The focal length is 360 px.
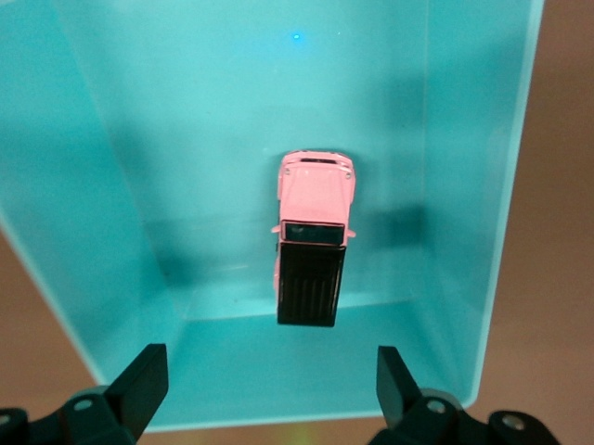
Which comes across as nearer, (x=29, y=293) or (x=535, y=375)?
(x=29, y=293)

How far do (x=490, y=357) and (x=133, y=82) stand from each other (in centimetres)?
39.3

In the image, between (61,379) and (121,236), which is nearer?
(121,236)

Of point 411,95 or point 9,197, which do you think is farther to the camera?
point 411,95

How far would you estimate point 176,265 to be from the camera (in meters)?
0.303

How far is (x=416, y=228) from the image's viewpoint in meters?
0.282

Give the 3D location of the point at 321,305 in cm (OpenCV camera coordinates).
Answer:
(1.6, 5.7, 25.3)

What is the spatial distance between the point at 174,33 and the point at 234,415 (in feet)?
0.840

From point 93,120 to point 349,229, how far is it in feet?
0.627

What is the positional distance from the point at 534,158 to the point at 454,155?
93mm

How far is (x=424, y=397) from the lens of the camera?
4.37 inches

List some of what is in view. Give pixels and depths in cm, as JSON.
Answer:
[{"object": "pink jeep toy", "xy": [314, 235], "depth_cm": 23.7}, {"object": "turquoise bin", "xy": [463, 279], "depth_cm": 21.5}]

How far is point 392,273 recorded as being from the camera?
0.997 ft

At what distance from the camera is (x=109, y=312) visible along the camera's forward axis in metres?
0.237

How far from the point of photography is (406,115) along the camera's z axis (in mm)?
241

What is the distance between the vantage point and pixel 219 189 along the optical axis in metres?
0.272

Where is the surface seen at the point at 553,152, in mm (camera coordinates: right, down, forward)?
(181, -51, 253)

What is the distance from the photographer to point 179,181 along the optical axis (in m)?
0.268
